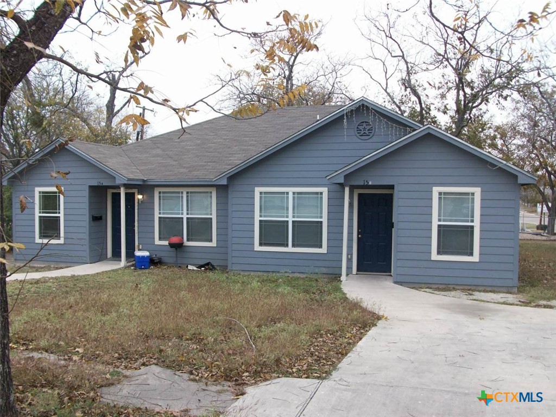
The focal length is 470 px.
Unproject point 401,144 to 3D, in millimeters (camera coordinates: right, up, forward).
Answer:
(2773, 1432, 10641)

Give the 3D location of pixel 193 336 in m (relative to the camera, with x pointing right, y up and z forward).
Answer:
(-1.18, -1.79, 6.64)

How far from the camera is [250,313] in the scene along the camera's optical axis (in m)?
7.68

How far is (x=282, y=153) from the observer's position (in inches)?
489

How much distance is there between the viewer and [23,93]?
4.94 meters

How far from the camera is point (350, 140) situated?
1220cm

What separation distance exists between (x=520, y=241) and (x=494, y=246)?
16695mm

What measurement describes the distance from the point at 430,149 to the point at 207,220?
6415 millimetres

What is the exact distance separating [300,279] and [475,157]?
195 inches

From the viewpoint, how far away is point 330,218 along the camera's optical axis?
12141 mm

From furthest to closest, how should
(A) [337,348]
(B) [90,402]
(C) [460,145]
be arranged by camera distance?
(C) [460,145] > (A) [337,348] > (B) [90,402]

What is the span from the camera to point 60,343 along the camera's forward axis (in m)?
6.27

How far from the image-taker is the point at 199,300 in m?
8.66

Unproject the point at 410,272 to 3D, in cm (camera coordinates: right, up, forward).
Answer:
(304, -146, 1088)

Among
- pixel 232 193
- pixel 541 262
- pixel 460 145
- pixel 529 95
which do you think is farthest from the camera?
pixel 529 95

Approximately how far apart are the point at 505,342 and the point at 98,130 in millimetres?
24463

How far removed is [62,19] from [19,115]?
15.4m

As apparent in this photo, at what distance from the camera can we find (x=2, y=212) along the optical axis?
4035 millimetres

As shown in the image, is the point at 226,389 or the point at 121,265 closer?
the point at 226,389

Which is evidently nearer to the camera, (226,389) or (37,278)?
(226,389)

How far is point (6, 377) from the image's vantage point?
12.9 feet

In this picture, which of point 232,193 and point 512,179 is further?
point 232,193

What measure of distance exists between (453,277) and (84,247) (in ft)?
33.2
